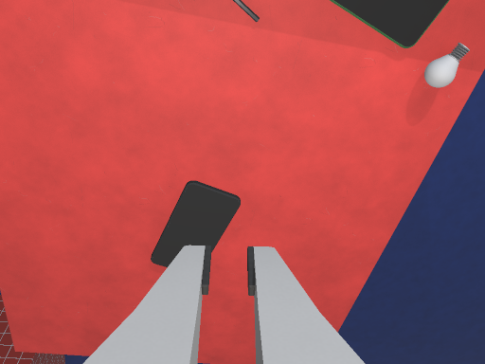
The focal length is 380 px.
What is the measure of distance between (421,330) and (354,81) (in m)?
2.26

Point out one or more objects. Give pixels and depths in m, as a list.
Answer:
- phone (195, 221): 0.492 m
- bulb (445, 67): 0.373 m

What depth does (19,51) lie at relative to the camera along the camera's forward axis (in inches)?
14.57

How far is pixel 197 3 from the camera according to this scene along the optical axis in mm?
353

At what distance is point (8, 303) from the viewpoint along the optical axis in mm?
578

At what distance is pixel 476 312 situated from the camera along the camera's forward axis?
2.14 metres

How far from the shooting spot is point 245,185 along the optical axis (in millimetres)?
474

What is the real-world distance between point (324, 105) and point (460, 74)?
0.477 ft

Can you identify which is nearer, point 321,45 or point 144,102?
point 321,45

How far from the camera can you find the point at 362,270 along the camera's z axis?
573mm

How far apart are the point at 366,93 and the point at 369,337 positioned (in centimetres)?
217.5

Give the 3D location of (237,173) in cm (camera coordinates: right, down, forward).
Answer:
(-0.6, -1.0, 46.3)

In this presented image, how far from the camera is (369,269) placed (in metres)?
0.57

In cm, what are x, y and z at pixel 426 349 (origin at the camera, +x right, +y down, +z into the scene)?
(112.5, 103.2, 234.0)

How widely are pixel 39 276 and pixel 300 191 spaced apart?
1.279 feet

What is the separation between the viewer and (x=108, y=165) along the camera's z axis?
448mm

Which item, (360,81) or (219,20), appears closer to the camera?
(219,20)

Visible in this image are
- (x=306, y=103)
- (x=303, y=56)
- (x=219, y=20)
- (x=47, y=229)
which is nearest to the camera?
(x=219, y=20)
